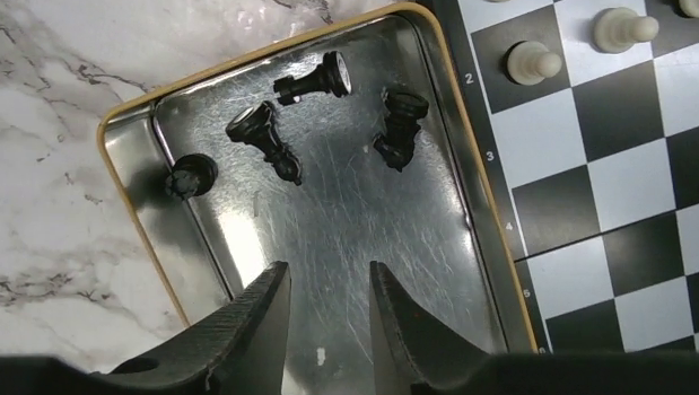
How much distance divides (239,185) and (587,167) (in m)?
0.144

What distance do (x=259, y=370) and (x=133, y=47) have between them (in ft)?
0.514

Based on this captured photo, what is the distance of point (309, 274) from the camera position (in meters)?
0.223

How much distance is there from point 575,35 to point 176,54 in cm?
15.4

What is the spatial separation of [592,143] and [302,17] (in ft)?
0.410

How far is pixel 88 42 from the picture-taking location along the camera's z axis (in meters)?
0.196

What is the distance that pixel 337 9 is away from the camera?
0.634 ft

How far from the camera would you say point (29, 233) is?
219 mm

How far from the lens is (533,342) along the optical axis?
0.215m

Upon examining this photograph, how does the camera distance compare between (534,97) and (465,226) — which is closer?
(534,97)

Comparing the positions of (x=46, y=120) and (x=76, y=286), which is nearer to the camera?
(x=46, y=120)

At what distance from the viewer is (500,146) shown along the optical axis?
0.193m

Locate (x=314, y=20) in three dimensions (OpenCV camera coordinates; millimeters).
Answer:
(-14, -69, 194)

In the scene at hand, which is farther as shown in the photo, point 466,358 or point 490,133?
point 490,133

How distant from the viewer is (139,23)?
194mm

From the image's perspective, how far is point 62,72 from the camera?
19.9cm

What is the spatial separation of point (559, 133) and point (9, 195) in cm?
23.4

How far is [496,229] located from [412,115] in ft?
0.179

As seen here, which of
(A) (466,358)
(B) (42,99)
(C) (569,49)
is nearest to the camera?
(A) (466,358)

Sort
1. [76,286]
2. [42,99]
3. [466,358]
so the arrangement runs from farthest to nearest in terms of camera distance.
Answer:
[76,286], [42,99], [466,358]

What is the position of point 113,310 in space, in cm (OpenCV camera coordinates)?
(-11.2, 5.4, 23.1)

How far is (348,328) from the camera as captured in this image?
23.1 centimetres

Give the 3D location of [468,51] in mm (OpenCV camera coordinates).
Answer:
(44, -54, 182)
